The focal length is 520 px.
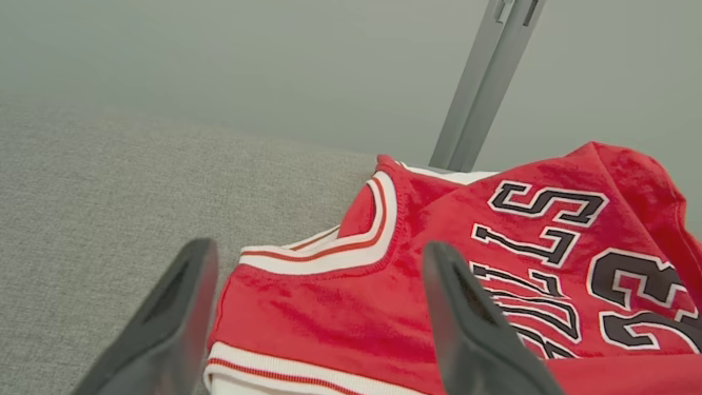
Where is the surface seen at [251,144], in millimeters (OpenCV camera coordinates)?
(-85, -45, 435)

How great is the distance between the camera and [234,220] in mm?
315

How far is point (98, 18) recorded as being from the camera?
2.192 feet

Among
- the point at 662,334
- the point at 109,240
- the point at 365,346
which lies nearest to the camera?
the point at 365,346

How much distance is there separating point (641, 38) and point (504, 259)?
0.580m

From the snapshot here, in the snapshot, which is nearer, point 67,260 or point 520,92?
point 67,260

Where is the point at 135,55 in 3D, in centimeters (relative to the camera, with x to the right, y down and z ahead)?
(-29.9, -19.9, 69.6)

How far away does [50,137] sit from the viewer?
14.02 inches

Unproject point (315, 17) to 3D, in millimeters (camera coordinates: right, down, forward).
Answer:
(-48, -240, 698)

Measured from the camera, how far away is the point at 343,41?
0.716 m

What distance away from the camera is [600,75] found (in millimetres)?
777

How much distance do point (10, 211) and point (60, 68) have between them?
51.3 centimetres

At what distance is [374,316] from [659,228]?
215 millimetres

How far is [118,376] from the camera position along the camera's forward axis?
0.068 meters

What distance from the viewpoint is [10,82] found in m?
0.694

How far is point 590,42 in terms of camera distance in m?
0.753

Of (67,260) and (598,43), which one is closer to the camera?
(67,260)

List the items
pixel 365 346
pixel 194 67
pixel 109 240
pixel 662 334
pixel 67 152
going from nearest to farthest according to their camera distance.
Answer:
pixel 365 346 → pixel 109 240 → pixel 662 334 → pixel 67 152 → pixel 194 67

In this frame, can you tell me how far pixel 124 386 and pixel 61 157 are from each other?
1.048ft

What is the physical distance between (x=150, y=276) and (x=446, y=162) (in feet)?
2.055

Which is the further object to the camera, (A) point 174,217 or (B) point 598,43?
(B) point 598,43

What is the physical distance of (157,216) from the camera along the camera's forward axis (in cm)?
29.9

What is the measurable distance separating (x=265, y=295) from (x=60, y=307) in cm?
9.6
